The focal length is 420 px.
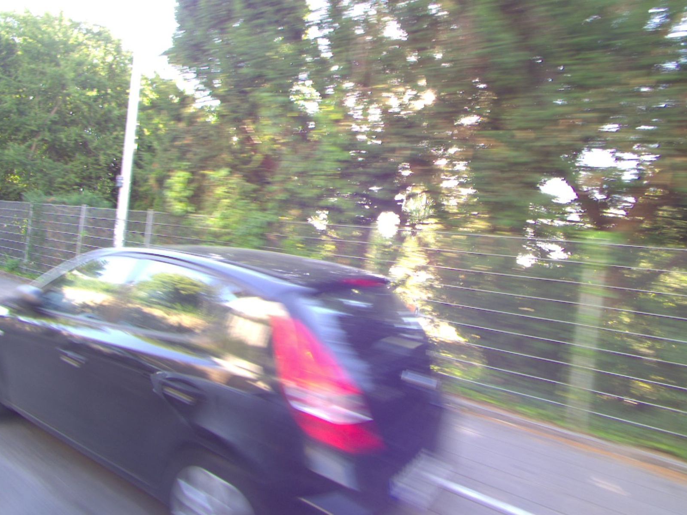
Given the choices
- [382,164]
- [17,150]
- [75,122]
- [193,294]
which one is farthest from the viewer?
[75,122]

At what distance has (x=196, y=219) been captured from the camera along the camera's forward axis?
7669 millimetres

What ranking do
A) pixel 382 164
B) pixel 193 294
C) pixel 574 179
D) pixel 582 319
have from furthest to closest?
pixel 382 164, pixel 574 179, pixel 582 319, pixel 193 294

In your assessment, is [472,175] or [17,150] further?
[17,150]

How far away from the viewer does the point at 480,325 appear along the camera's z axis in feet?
17.3

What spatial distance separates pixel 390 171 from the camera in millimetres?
5575

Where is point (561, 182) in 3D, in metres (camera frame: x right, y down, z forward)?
(2.57, -0.85, 4.94)

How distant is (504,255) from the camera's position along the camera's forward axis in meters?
5.74

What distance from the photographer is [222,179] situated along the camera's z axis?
25.0 ft

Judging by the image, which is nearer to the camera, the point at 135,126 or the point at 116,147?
the point at 135,126

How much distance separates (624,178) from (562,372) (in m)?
2.53

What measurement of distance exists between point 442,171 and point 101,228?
9635 mm

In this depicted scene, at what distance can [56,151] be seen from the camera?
15.4 m

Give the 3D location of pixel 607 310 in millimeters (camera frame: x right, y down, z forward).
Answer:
(3138, 613, 4928)

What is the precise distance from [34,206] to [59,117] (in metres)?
4.96

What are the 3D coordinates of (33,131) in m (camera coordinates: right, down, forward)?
(-9.76, -3.81, 13.75)

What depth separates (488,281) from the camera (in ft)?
17.7

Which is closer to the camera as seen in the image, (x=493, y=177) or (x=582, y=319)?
(x=582, y=319)

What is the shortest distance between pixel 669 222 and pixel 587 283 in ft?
13.7

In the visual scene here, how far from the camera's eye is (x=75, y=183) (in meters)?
13.9

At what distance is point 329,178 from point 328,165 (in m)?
0.37

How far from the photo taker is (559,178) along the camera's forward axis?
16.6 ft

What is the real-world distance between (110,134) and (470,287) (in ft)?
48.6
